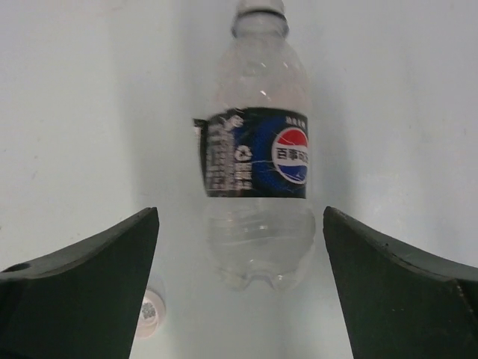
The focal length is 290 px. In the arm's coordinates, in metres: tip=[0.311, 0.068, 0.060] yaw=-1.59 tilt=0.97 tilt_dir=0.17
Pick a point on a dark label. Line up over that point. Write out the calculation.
Dark label: at (252, 149)
Spot straight below the gripper: (240, 214)
Gap right in the image ≈ 0.011 m
Gap up in the image ≈ 0.030 m
Image right, in the arm's axes = (cos(yaw), sin(yaw)) = (cos(-1.59), sin(-1.59)) = (-0.019, -1.000)
Image up, in the arm's axes = (-sin(yaw), cos(yaw)) = (1.000, -0.019)
Move = gap right × image right + gap up × image up = 0.011 × (-0.019, -1.000) + 0.030 × (1.000, -0.019) = (0.030, -0.012) m
New position = tip + move = (0.311, 0.068) + (0.030, -0.012) = (0.341, 0.056) m
Distance to move = √(0.030² + (-0.012)²) = 0.032 m
Lined up already (within 0.02 m)? 0.032 ≥ 0.02, so no
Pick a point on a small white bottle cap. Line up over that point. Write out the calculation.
Small white bottle cap: at (153, 310)
Spot straight below the gripper: (240, 214)
Gap right in the image ≈ -0.079 m
Gap up in the image ≈ -0.073 m
Image right, in the arm's axes = (cos(yaw), sin(yaw)) = (cos(-1.59), sin(-1.59)) = (-0.019, -1.000)
Image up, in the arm's axes = (-sin(yaw), cos(yaw)) = (1.000, -0.019)
Move = gap right × image right + gap up × image up = -0.079 × (-0.019, -1.000) + (-0.073) × (1.000, -0.019) = (-0.071, 0.080) m
New position = tip + move = (0.311, 0.068) + (-0.071, 0.080) = (0.240, 0.148) m
Distance to move = √((-0.071)² + 0.080²) = 0.107 m
Lined up already (within 0.02 m)? 0.107 ≥ 0.02, so no
